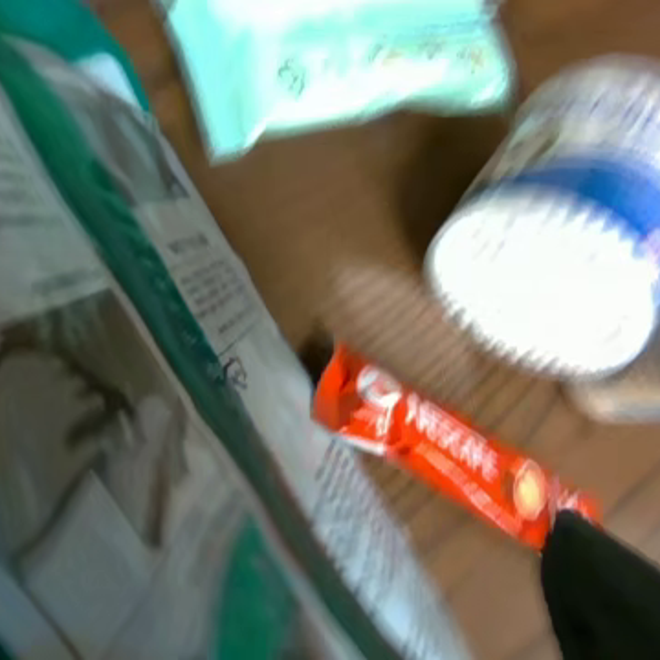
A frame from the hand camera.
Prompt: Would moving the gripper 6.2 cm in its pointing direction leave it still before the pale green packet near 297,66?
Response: Yes

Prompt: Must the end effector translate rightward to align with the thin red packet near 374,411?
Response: Yes

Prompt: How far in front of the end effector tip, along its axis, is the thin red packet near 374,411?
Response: 87 mm.

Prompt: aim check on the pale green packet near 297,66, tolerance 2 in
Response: No

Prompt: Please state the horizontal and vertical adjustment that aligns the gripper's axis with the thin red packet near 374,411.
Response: Right: 15 mm, then down: 34 mm.

